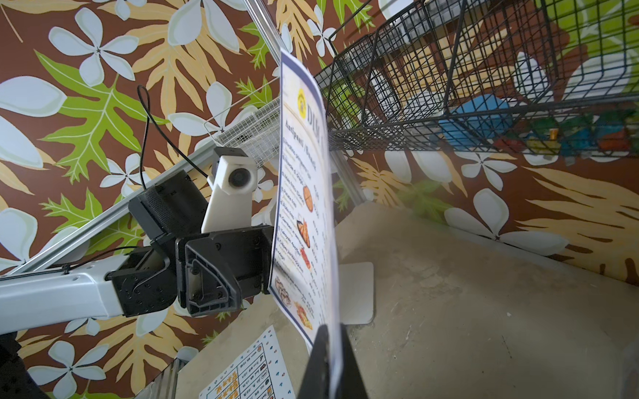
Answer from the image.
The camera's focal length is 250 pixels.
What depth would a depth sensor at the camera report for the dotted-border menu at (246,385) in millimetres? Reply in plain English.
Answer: It's roughly 526 mm from the lens.
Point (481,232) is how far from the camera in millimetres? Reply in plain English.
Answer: It's about 500 mm away.
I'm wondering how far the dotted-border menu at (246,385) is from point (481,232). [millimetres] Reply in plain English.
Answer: 577 mm
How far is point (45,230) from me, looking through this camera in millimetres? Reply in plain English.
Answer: That's 576 mm.
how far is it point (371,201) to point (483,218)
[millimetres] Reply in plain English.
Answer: Around 389 mm, point to point.
